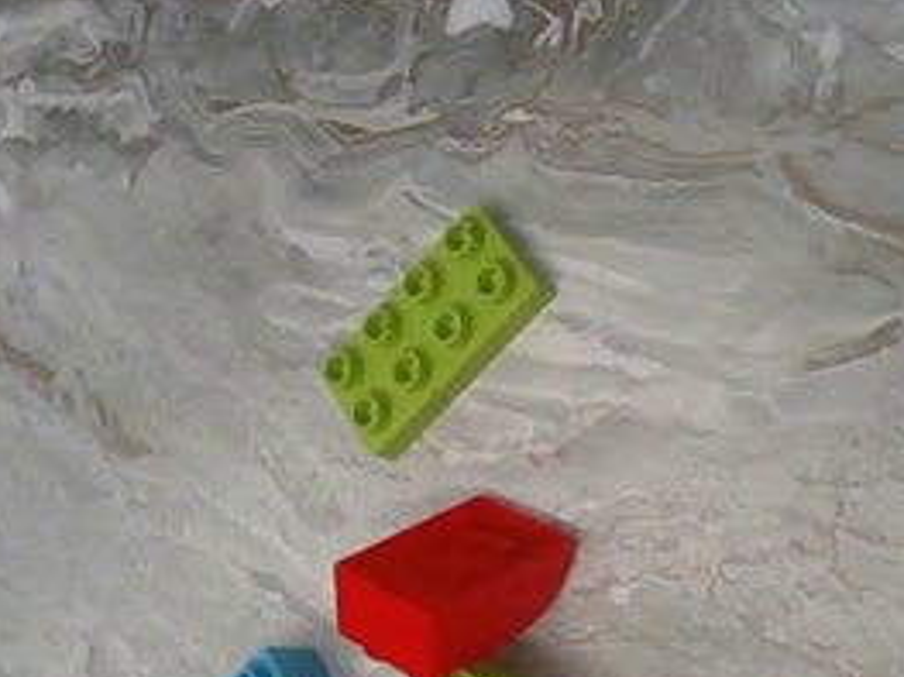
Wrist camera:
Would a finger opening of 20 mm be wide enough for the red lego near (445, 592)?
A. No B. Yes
A

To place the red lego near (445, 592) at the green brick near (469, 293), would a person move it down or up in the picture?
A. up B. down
A

